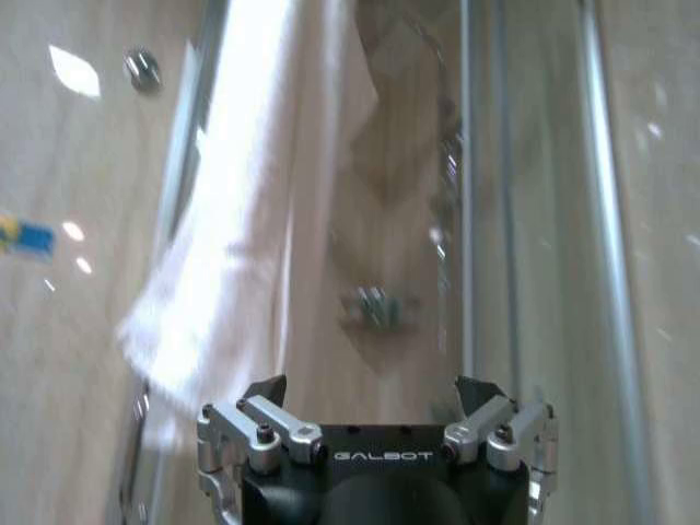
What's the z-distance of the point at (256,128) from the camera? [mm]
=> 399 millimetres
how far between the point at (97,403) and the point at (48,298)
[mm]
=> 221 millimetres
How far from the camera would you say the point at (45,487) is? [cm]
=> 80.0 centimetres
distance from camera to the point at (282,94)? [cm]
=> 40.4 centimetres
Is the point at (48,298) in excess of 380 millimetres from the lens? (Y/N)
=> Y
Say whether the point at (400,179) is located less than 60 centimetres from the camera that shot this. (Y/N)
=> N
